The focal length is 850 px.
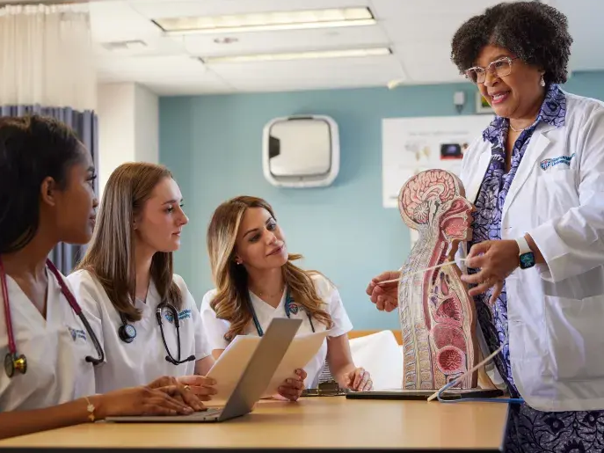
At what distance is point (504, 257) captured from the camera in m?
1.67

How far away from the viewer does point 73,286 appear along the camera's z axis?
2.21 metres

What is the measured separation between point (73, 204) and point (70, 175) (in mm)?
60

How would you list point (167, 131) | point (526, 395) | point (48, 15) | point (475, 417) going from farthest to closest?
point (167, 131), point (48, 15), point (526, 395), point (475, 417)

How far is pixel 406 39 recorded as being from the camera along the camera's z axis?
4854 mm

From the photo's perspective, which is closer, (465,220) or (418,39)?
(465,220)

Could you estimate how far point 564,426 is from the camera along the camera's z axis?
5.84 ft

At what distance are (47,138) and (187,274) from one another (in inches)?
182

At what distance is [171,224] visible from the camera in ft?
7.98

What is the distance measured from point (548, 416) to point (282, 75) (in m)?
4.23

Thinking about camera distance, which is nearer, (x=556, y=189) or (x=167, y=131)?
(x=556, y=189)

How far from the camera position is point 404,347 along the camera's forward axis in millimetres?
1942

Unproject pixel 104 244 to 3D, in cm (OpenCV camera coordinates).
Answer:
(-56, 5, 239)

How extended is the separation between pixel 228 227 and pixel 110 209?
0.59 m

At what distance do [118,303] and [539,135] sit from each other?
45.2 inches

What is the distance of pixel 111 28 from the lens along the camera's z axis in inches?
181

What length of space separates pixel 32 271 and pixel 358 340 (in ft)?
9.66

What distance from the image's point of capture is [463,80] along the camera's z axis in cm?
590

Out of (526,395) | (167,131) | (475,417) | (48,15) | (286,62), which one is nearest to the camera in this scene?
(475,417)

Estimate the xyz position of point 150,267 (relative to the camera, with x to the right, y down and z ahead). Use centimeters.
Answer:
(-44, 12, 248)

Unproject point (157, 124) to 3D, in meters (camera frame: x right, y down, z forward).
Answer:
(-1.08, -0.76, 6.35)

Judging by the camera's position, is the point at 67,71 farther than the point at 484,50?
Yes

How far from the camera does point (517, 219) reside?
1860 millimetres
